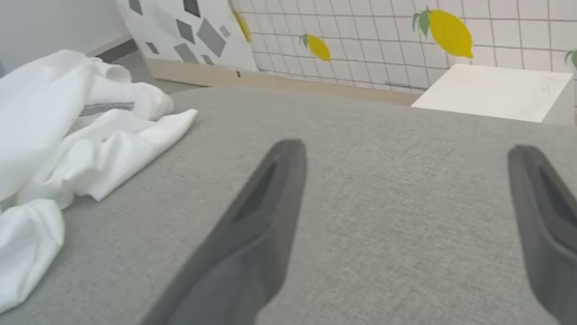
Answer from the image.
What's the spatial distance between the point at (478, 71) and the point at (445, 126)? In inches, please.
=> Approximately 22.1 inches
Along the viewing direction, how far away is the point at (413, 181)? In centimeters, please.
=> Approximately 28.7 centimeters
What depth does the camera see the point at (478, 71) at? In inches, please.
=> Approximately 32.8 inches
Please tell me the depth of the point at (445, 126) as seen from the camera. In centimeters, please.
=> Approximately 33.4 centimeters
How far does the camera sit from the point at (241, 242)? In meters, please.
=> Approximately 0.089 meters
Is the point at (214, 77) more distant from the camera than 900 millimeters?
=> Yes
